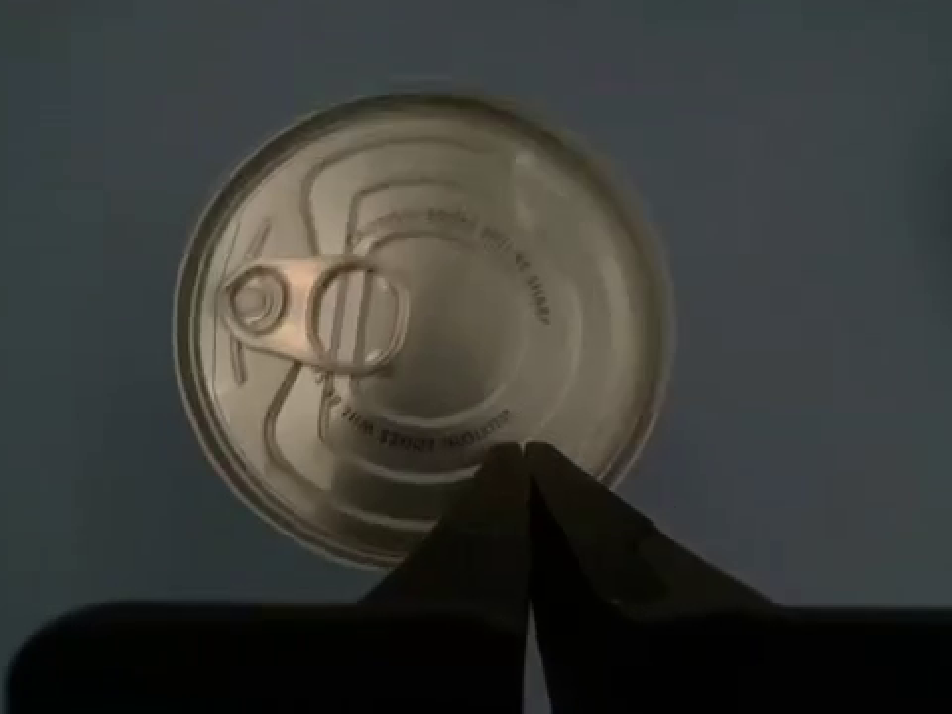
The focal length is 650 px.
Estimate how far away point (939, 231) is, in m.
0.157
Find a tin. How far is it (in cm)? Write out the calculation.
Position in the image: (423, 296)
Opposite edges: (184, 402), (647, 231)
Size in pixels = sqrt((647 - 184)^2 + (402 - 231)^2) = 494 px
Actual size: about 9.3 cm
Distance = focal length * actual size / size in pixels = 650 * 9.3 / 494 = 12.2 cm
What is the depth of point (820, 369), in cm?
15.1
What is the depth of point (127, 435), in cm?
13.6
